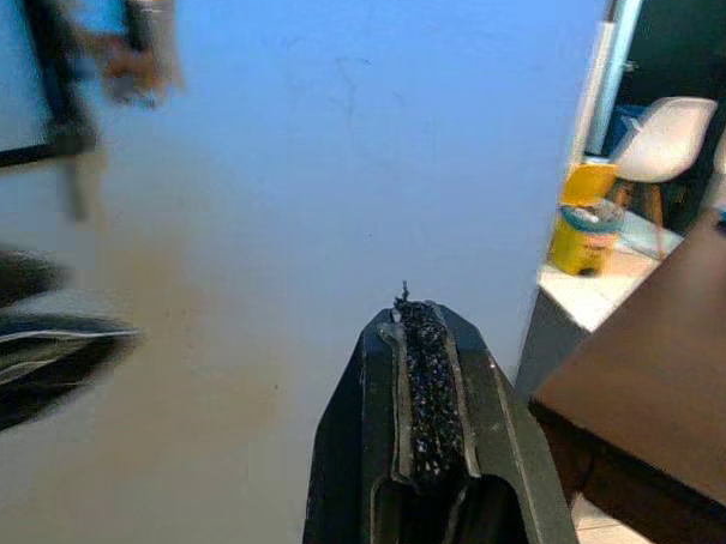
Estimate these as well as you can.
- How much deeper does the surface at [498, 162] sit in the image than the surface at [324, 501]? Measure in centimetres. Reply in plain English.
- Just about 25.2 centimetres.
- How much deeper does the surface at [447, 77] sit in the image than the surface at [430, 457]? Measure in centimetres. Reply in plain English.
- Just about 22.0 centimetres.
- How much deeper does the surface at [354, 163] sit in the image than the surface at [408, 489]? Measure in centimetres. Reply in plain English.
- Just about 23.3 centimetres.
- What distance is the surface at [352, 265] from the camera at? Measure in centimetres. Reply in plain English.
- I'd estimate 32.6 centimetres.
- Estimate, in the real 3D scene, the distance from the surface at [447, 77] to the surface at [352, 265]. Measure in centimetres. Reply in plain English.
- Just about 13.2 centimetres.
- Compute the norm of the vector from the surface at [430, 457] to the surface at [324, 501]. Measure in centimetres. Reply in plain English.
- Just about 1.5 centimetres.
